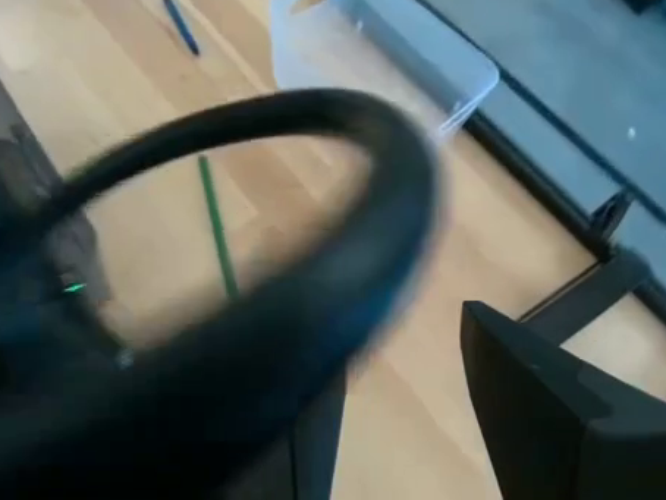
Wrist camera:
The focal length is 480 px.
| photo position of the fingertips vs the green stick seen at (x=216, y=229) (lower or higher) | lower |
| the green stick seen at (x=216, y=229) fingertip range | 31.3 centimeters |
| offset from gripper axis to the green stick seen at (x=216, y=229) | 13.5 centimeters to the left, 7.9 centimeters down |
